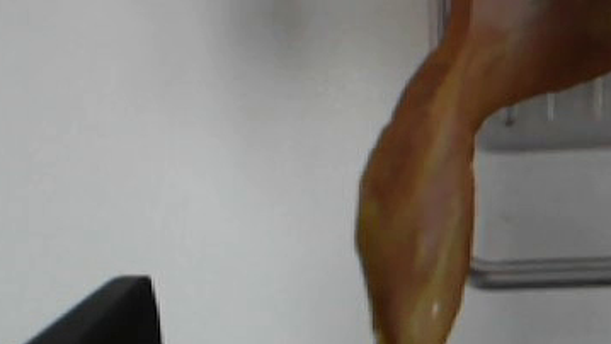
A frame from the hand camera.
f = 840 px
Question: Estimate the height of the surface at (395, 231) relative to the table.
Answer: It's 86 millimeters up.

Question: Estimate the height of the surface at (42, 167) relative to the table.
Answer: Its height is 0 millimeters.

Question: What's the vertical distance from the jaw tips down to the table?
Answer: I'd estimate 83 millimeters.

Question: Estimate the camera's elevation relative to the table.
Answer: It's 189 millimeters up.

